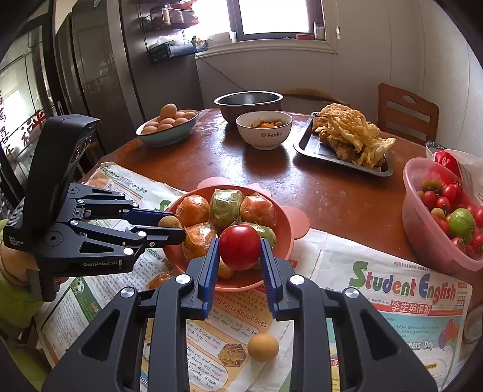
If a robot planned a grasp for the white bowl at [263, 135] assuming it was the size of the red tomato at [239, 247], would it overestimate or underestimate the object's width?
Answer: underestimate
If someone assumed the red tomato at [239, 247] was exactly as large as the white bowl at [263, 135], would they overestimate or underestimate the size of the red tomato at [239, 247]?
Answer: overestimate
